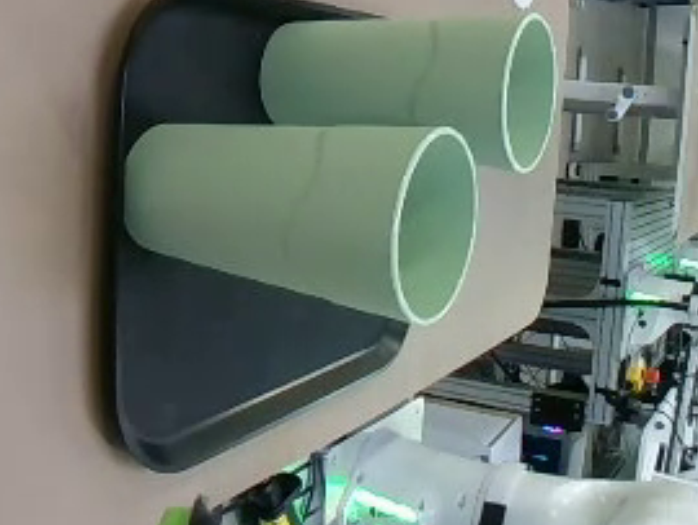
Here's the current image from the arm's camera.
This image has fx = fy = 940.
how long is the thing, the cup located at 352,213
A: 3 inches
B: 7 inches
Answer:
B
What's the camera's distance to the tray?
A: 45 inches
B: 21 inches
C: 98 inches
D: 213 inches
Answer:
B
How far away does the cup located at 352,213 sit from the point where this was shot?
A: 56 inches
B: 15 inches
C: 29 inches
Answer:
B
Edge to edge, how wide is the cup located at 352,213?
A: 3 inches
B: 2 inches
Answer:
A
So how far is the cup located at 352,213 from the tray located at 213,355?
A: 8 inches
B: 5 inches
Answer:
A
